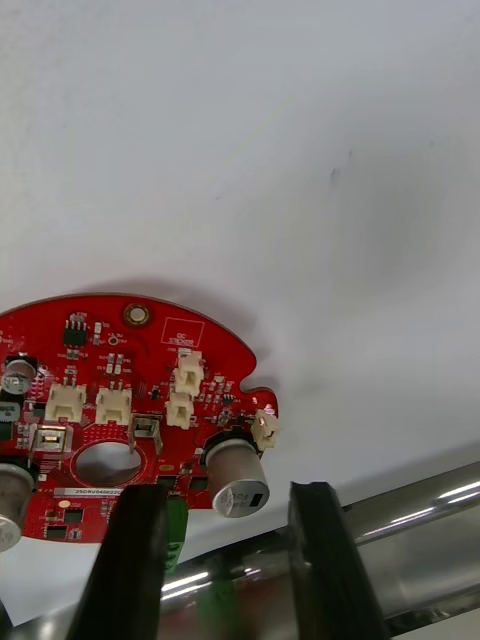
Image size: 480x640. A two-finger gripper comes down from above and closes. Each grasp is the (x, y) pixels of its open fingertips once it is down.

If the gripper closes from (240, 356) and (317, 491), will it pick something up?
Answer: No

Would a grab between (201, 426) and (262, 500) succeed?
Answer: Yes

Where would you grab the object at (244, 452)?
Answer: [[215, 420], [274, 494]]

